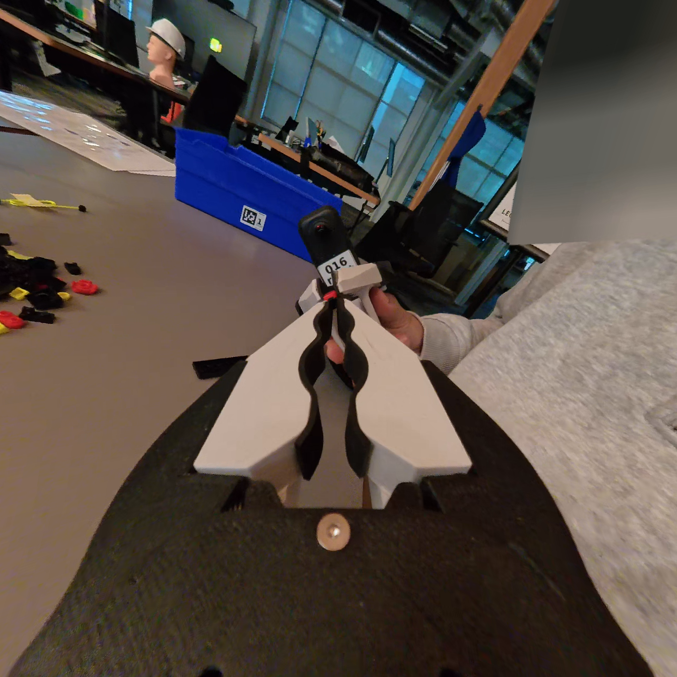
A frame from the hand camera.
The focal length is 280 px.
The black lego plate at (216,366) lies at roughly 23 cm from the camera.
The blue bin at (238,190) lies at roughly 47 cm from the camera.
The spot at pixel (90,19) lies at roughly 363 cm from the camera.
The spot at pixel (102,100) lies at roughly 378 cm from the camera.
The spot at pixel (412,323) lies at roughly 29 cm from the camera.
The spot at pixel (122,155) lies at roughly 54 cm from the camera.
